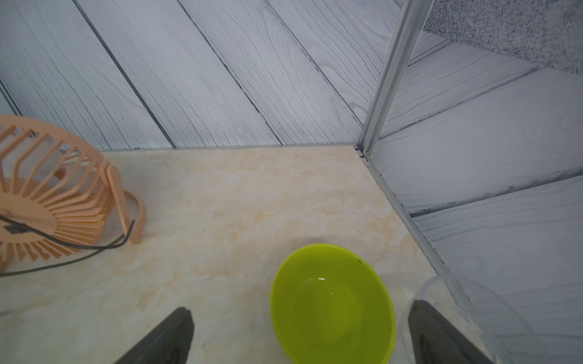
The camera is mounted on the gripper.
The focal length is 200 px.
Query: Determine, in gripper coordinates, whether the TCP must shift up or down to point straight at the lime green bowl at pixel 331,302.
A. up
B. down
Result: B
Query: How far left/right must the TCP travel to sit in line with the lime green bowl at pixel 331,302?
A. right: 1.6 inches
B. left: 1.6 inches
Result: A
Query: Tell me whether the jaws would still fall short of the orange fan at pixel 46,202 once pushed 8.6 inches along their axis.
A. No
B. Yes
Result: A
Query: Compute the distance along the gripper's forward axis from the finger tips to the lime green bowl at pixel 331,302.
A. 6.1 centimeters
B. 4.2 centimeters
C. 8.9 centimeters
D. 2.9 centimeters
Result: C
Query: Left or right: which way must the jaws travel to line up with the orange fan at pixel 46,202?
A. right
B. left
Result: B
